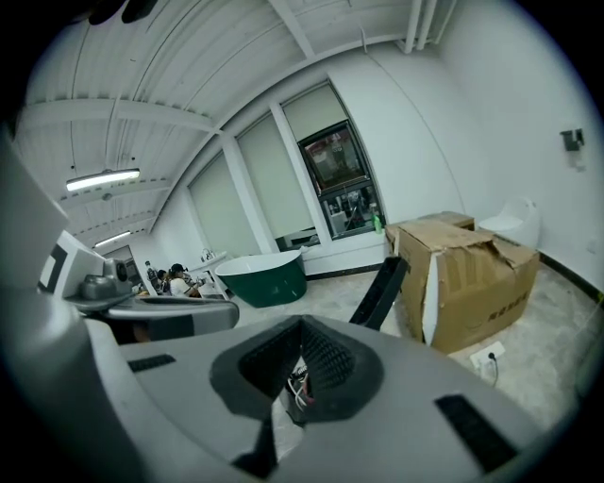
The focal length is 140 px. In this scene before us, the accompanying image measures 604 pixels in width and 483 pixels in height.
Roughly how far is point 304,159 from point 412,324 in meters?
2.113

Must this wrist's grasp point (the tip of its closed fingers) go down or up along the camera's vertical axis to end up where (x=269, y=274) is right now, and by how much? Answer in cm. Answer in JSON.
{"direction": "down", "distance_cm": 29.1}

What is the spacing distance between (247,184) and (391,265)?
7.426 feet

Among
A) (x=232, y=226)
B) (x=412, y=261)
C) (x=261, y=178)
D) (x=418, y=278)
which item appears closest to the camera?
(x=418, y=278)

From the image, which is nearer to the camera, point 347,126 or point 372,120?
point 372,120

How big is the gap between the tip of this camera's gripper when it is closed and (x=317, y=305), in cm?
147.8

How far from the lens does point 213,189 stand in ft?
7.851

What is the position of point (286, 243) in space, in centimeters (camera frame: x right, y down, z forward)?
(-30.4, 1.7, 259.4)

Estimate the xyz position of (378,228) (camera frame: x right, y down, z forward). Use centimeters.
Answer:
(89.9, -16.9, 156.5)

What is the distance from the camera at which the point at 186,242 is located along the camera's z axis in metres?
3.007

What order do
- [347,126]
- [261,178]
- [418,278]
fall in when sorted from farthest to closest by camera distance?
[261,178], [347,126], [418,278]

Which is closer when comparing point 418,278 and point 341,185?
point 418,278

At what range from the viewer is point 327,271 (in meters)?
1.898

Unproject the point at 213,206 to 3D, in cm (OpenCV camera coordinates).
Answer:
(-177.1, -73.3, 251.2)

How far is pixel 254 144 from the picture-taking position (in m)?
1.877

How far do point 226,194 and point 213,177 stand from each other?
0.507 meters

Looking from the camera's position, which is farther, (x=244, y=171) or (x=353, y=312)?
(x=244, y=171)

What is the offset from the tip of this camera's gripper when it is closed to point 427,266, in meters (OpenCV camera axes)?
(0.506, 0.041, 0.351)

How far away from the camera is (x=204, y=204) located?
8.556 feet

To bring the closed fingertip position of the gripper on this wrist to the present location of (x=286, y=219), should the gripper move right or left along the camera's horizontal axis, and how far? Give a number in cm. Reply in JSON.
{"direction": "left", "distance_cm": 23.8}

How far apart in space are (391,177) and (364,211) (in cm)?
57.9

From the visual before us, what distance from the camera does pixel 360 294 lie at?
134.0 centimetres

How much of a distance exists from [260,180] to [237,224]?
89.9 cm

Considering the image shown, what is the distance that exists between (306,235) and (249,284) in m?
1.333

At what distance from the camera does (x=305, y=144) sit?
1739 millimetres

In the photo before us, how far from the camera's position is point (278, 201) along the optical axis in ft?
6.667

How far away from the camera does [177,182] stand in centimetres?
252.6
